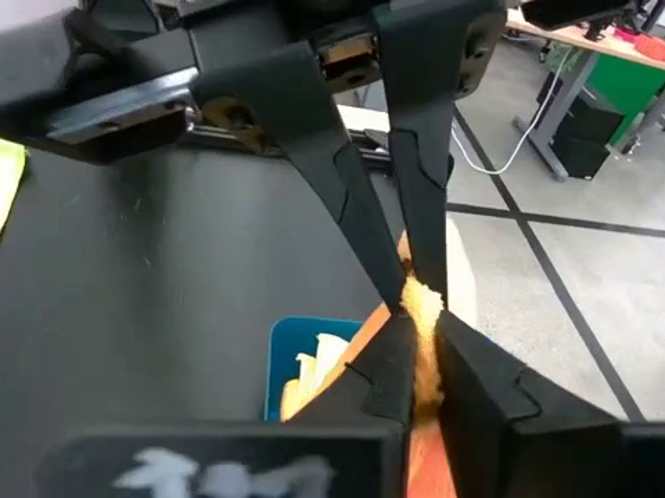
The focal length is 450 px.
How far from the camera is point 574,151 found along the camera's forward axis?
2543 millimetres

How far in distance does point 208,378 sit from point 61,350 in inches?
4.33

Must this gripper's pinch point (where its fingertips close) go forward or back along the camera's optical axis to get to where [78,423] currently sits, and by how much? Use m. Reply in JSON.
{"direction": "forward", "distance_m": 0.215}

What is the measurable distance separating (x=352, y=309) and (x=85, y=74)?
0.344 meters

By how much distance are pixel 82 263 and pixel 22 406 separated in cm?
13.6

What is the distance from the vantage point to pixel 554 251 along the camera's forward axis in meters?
2.017

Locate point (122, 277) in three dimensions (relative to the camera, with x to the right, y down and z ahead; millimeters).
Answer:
(-186, 25, 419)

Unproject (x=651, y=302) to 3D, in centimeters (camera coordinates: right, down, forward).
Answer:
(145.0, 24.2, 189.3)

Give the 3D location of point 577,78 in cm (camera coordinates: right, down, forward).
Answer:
(138.1, -96.7, 240.8)

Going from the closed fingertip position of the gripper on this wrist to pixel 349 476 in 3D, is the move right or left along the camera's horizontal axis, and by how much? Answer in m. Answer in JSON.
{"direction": "left", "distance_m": 0.020}

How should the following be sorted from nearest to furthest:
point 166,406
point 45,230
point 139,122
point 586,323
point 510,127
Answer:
1. point 139,122
2. point 166,406
3. point 45,230
4. point 586,323
5. point 510,127

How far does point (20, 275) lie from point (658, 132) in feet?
14.204

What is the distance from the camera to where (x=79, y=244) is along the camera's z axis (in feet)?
1.432

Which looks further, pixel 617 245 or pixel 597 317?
pixel 617 245

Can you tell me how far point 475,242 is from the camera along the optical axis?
1.944 m

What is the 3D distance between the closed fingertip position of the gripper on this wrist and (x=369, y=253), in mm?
24

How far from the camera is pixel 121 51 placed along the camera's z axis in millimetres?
127

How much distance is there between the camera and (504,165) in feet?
8.237

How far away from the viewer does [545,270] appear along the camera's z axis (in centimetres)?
190.1

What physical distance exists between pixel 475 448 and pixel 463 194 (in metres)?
2.248

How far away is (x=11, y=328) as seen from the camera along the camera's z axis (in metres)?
0.364

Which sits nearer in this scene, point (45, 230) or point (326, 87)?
point (326, 87)

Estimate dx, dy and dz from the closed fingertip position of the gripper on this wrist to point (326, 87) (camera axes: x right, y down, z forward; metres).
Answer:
(-0.022, -0.058, 0.001)

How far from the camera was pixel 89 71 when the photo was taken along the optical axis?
0.129m

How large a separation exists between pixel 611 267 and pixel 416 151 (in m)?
2.318

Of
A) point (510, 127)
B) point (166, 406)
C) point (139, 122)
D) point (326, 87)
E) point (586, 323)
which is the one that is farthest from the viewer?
point (510, 127)

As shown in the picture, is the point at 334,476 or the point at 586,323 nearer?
the point at 334,476
